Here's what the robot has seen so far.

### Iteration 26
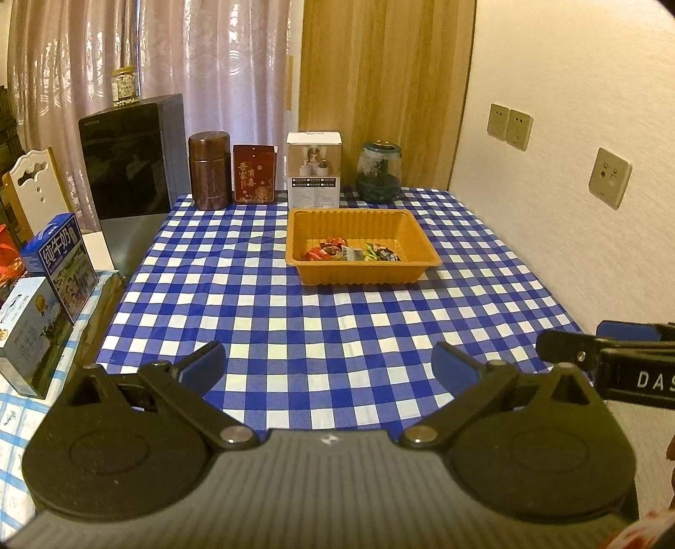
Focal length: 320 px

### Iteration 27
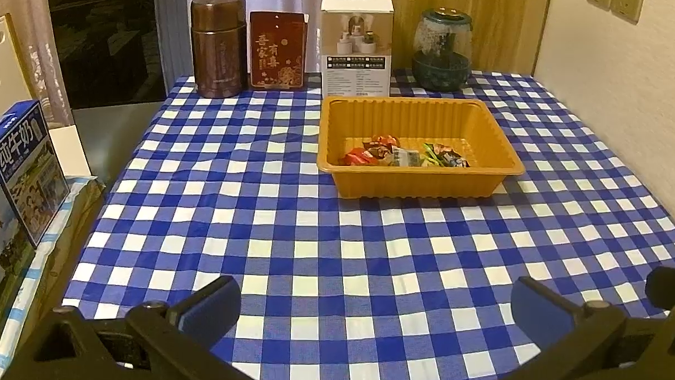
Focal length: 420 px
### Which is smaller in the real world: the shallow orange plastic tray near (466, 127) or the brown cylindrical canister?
brown cylindrical canister

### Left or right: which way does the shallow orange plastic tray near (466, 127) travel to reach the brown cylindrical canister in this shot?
left

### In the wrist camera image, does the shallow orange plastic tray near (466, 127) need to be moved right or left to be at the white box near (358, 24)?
left

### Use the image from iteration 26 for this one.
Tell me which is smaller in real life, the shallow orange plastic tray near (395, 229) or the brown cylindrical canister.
brown cylindrical canister

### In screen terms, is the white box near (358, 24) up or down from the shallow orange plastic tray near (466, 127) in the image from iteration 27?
up

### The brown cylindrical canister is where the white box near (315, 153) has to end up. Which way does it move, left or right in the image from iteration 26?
left

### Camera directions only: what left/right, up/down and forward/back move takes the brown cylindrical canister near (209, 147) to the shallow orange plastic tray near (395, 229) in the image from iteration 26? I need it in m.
right: 0.450; down: 0.213; forward: 0.001

